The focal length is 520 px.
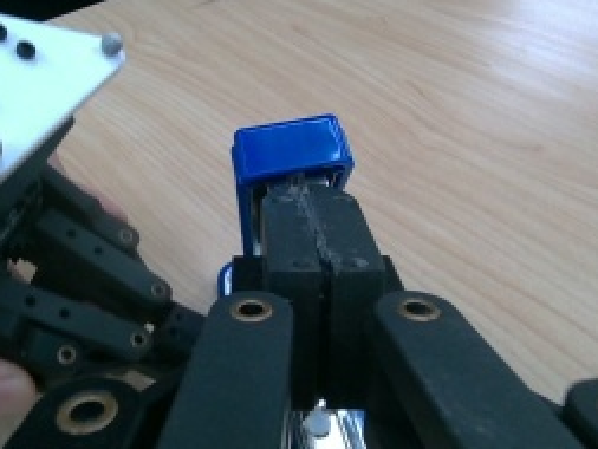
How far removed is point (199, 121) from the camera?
32.4cm

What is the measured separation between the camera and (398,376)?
6.3 centimetres

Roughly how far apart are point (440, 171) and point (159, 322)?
0.18 m

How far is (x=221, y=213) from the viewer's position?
0.877 ft

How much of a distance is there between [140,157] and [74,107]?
0.640 ft

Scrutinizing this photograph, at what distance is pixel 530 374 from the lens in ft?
0.68

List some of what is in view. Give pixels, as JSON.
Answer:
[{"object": "raised lid", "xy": [291, 147]}]

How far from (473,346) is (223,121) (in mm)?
280

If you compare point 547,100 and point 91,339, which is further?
point 547,100

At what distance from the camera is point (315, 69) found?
0.37 meters

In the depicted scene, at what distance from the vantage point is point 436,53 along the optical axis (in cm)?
38.0

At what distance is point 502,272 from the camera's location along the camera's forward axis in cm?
24.2

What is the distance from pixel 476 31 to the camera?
40.2cm

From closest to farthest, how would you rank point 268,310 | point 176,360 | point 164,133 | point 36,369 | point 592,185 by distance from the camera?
1. point 268,310
2. point 36,369
3. point 176,360
4. point 592,185
5. point 164,133

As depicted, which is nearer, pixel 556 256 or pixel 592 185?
pixel 556 256

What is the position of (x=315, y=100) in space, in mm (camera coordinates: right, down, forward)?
(10, -82, 338)

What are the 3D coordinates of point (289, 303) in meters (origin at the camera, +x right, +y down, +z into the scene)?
(-0.002, 0.012, 0.077)

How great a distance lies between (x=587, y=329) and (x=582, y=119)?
0.514 ft
